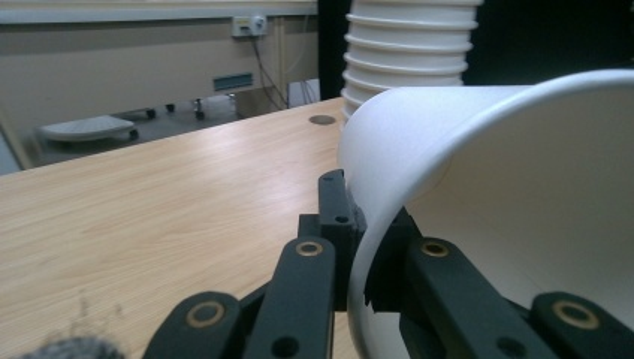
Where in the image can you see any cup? <522, 186>
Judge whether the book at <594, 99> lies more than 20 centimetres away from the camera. I can't answer that: there isn't a book in the photo.
